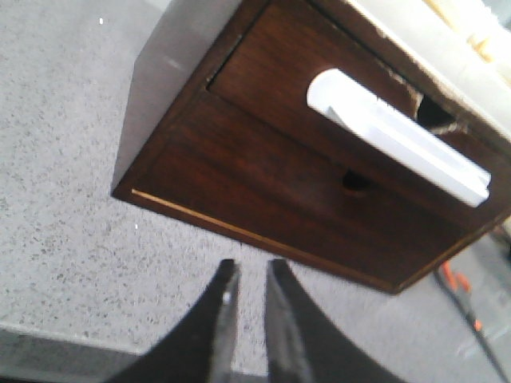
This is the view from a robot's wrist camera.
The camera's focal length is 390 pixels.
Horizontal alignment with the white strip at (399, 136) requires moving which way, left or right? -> Right
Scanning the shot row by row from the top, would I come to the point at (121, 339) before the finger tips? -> No
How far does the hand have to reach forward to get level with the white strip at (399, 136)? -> 185 mm
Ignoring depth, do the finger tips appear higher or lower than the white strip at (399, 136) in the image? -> Lower
